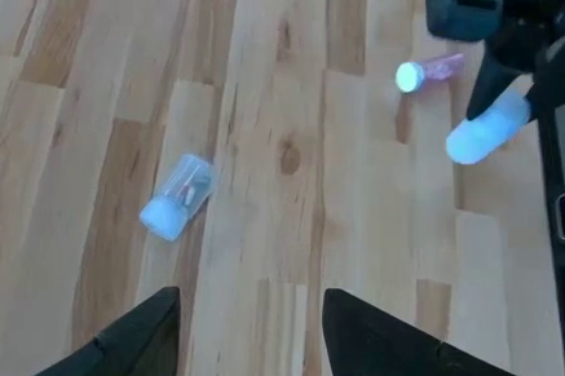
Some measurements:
**Without moving the gripper, would the small white-capped bottle @ (182, 194) need to be moved left to get in line with it?**
No.

**In this image, would the round white cap @ (409, 71) be right or left of the small white-capped bottle @ (182, 194)?**
Right.

**The small white-capped bottle @ (182, 194) is the destination. Which way should the pink bottle @ (438, 69) be pushed: left or right?**
Left.

